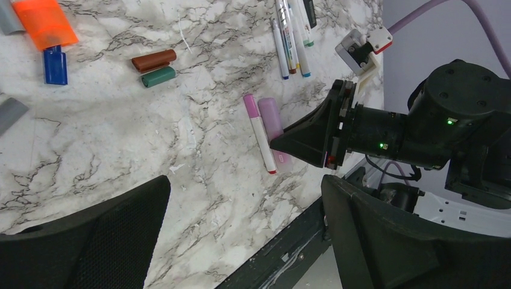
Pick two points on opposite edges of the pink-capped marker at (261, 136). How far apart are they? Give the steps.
True size ~ 12.1 cm
Opposite edges: (247, 94), (274, 173)
Size in pixels = sqrt((274 - 247)**2 + (173 - 94)**2) = 83 px
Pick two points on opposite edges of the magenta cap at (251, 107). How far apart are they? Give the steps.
True size ~ 3.1 cm
Opposite edges: (247, 94), (255, 117)
Size in pixels = sqrt((255 - 247)**2 + (117 - 94)**2) = 24 px
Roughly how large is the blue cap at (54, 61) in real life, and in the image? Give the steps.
True size ~ 2.7 cm
Opposite edges: (53, 46), (56, 84)
Size in pixels = sqrt((56 - 53)**2 + (84 - 46)**2) = 38 px
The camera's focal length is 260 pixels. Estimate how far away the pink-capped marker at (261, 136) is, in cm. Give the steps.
Distance = focal length * true size / size in pixels = 260 * 12.1 / 83 = 37.9 cm
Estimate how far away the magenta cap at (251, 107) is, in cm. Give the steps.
Distance = focal length * true size / size in pixels = 260 * 3.1 / 24 = 33.6 cm
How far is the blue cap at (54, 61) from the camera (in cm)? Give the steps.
Distance = focal length * true size / size in pixels = 260 * 2.7 / 38 = 18.5 cm
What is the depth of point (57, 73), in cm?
19.0
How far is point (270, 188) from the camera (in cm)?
39.8
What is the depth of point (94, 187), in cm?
22.5
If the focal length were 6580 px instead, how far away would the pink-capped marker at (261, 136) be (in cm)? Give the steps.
Distance = focal length * true size / size in pixels = 6580 * 12.1 / 83 = 959.3 cm
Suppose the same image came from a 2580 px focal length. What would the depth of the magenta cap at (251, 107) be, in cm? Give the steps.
Distance = focal length * true size / size in pixels = 2580 * 3.1 / 24 = 333.2 cm
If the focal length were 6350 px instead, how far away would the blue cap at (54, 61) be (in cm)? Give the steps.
Distance = focal length * true size / size in pixels = 6350 * 2.7 / 38 = 451.2 cm
